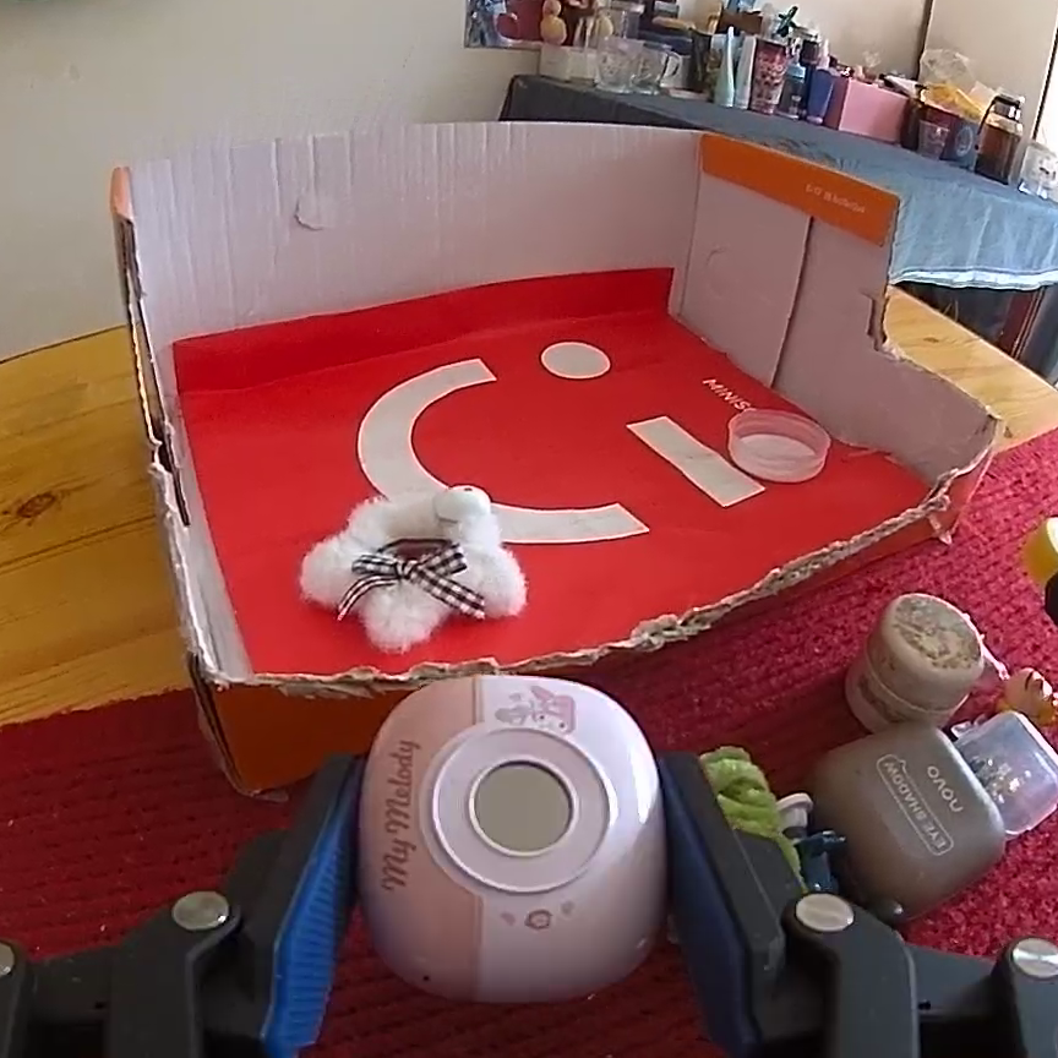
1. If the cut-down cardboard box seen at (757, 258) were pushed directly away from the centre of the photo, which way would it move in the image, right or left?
right
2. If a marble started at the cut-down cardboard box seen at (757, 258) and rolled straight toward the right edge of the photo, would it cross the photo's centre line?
no
